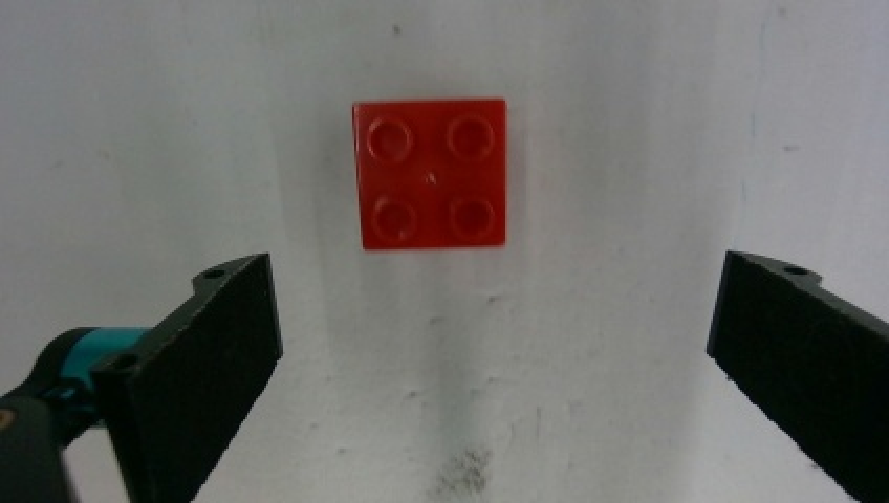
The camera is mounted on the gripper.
Where in the image do you see a red brick, and how far from the camera (in inches)?
(430, 175), 5 inches
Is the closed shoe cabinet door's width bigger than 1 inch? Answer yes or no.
not in frame
